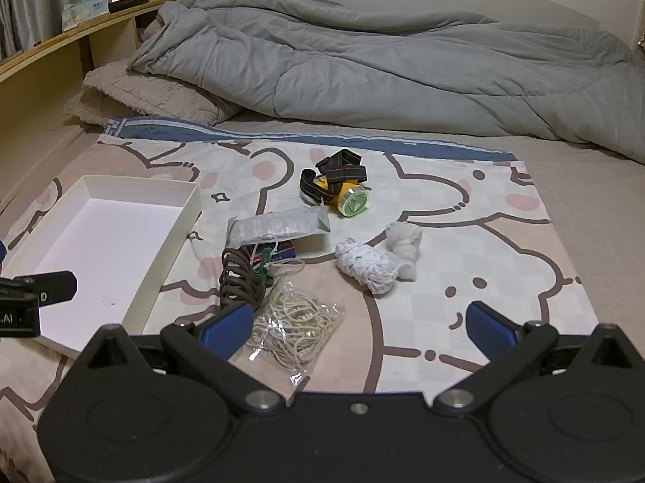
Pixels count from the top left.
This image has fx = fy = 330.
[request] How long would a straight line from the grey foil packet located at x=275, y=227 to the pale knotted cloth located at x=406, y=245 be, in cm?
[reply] Around 16.7 cm, point to point.
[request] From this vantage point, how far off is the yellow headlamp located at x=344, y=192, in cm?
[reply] It's 48.4 cm away.
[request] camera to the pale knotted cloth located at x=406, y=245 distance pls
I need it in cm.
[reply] It's roughly 40.9 cm from the lens.
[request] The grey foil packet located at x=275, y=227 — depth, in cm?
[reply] Estimated at 41.5 cm.
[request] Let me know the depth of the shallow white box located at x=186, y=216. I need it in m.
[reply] Depth: 0.437 m.
